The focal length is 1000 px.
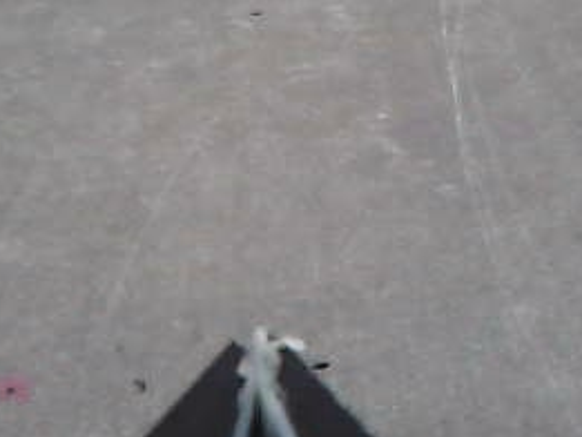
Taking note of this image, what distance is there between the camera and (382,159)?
38.2 centimetres

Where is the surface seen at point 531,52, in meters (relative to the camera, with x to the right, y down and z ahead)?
(0.108, -0.074, 0.449)

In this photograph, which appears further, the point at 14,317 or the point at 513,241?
the point at 513,241

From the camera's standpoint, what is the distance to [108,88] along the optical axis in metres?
0.427

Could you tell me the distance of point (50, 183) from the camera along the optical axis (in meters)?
0.369

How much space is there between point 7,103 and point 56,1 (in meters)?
0.103

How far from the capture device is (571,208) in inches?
13.97

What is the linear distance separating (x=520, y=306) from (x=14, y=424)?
154 mm

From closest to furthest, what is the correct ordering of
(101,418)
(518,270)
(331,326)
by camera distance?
(101,418) → (331,326) → (518,270)

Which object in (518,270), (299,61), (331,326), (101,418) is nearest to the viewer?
(101,418)

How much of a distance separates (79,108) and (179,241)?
10.4 cm

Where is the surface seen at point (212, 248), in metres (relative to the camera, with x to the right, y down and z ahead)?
(-0.026, 0.010, 0.338)

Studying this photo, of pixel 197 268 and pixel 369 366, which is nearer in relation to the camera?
pixel 369 366

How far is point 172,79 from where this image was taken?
0.434 meters

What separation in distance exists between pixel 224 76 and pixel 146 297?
5.75 inches

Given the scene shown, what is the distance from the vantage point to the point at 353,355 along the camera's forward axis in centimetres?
29.8

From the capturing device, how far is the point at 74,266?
0.332 meters

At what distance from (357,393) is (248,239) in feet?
0.255

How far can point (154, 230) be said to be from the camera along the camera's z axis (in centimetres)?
34.6

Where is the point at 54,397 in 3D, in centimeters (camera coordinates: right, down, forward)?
(-6.7, 5.1, 28.5)

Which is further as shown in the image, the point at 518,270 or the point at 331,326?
the point at 518,270

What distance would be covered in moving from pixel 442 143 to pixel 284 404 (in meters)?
0.292

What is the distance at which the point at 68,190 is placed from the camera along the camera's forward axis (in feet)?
1.203
